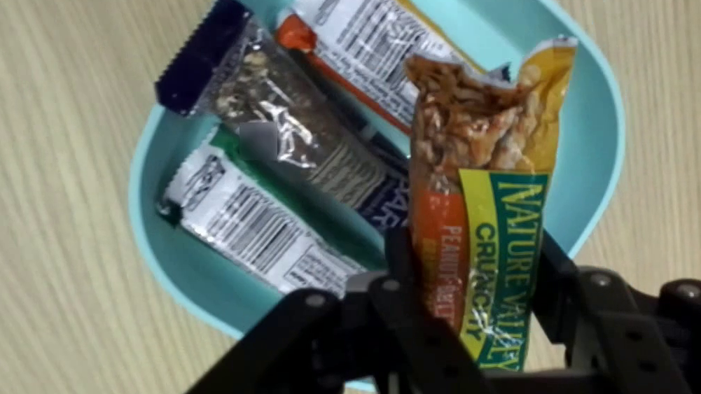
Prompt: In this picture, how far from the camera is the tray at (588,132)?
Response: Around 231 mm.

Prompt: Could you estimate how far the spot at pixel (494,354) is from the camera?
Response: Around 148 mm.

Prompt: Quick one: depth of the spot at pixel (253,320)?
Response: Around 230 mm.

Prompt: What's farther from the viewpoint: the spot at pixel (653,164) or the spot at pixel (409,250)?
Response: The spot at pixel (653,164).

Prompt: Which is nearer to us in this shot, the spot at pixel (249,38) or the spot at pixel (681,136)?
Response: The spot at pixel (249,38).

Prompt: Does the spot at pixel (31,11) lie beyond 300 mm of the camera? (yes/no)
Response: No.

Prompt: How far is the tray at (588,132) from the spot at pixel (253,320)?
Response: Around 175 mm.

